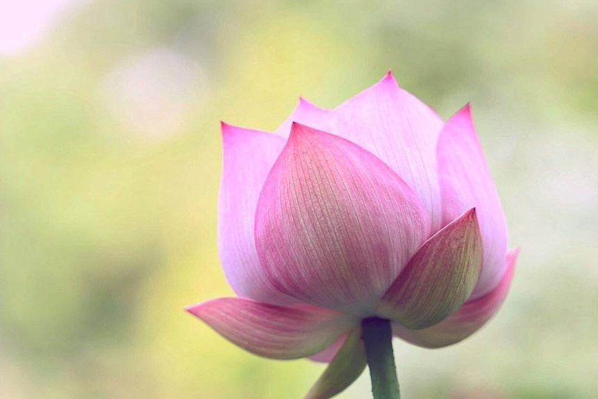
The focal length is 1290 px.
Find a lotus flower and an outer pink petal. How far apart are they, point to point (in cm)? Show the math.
Lotus flower: at (356, 232), depth ≈ 52.9 cm
Outer pink petal: at (335, 223), depth ≈ 53.1 cm
Offset across the image ≈ 1.0 cm
Depth offset = 53.1 − 52.9 = 0.2 cm
Straight-line distance = √(offset across the image² + depth offset²) = √(1.0² + 0.2²) = 1.0 cm
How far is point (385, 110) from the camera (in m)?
0.564
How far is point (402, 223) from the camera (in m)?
0.538
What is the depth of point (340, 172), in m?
0.535
